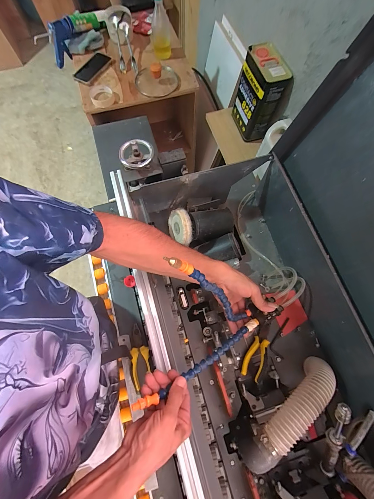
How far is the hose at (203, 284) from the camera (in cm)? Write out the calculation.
Edge pixels: (175, 257), (241, 320)
Physical span ≈ 16.4 cm
Span in pixels = √((241 − 175)² + (320 − 257)²) = 91 px
Focal length ≈ 220 px
Depth = focal length × physical span ÷ span in pixels = 220 × 16.4 ÷ 91 = 39.6 cm
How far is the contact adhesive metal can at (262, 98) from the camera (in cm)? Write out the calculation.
Edge pixels: (270, 43), (245, 141)
Physical span ≈ 36.7 cm
Span in pixels = √((270 − 245)² + (141 − 43)²) = 101 px
Depth = focal length × physical span ÷ span in pixels = 220 × 36.7 ÷ 101 = 79.9 cm
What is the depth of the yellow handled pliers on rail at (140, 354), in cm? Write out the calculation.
Edge pixels: (136, 323), (138, 394)
Physical span ≈ 17.6 cm
Span in pixels = √((138 − 136)² + (394 − 323)²) = 71 px
Depth = focal length × physical span ÷ span in pixels = 220 × 17.6 ÷ 71 = 54.5 cm
